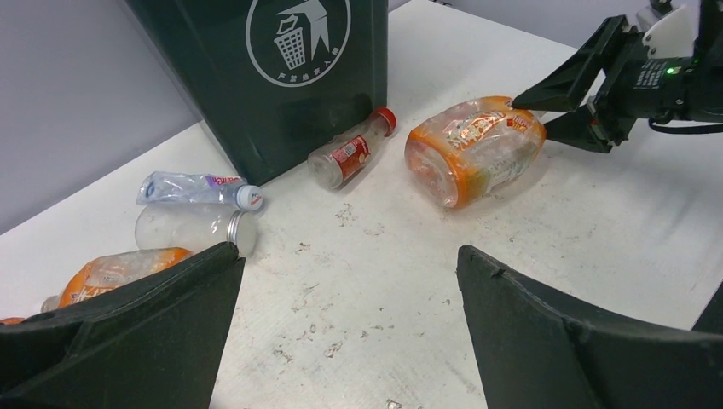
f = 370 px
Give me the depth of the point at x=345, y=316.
I'd say 40.0 cm.
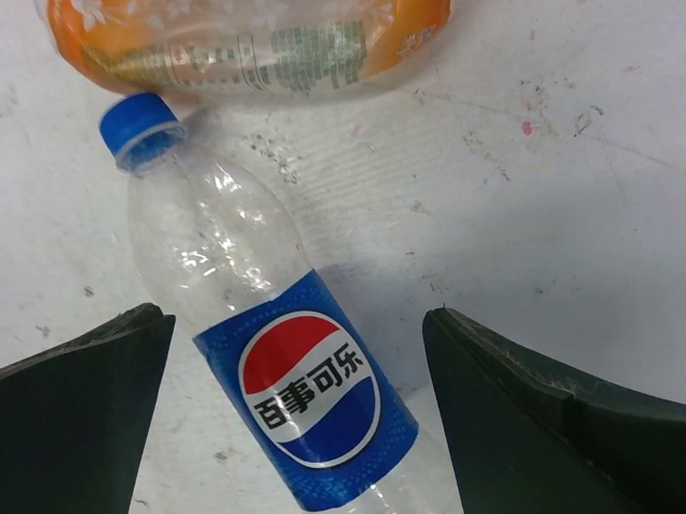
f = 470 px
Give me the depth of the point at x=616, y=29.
I'd say 18.3 cm.
